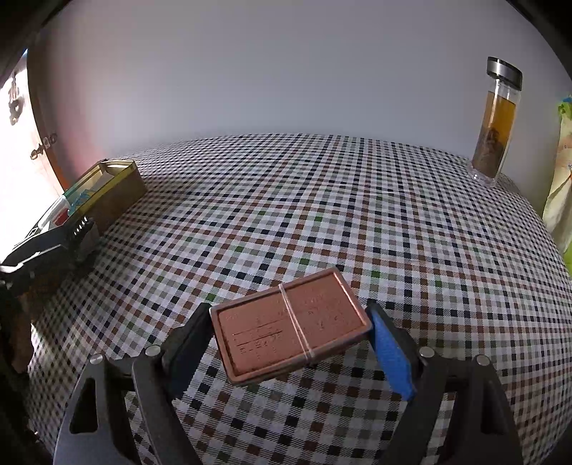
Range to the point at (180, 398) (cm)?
9.5 centimeters.
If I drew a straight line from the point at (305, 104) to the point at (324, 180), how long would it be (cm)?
19.1 centimeters.
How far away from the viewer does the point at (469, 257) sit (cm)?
14.8 centimeters.
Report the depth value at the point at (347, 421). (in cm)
8.5 centimeters.
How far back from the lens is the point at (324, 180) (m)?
0.239 meters.
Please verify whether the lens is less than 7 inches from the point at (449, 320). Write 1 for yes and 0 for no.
1
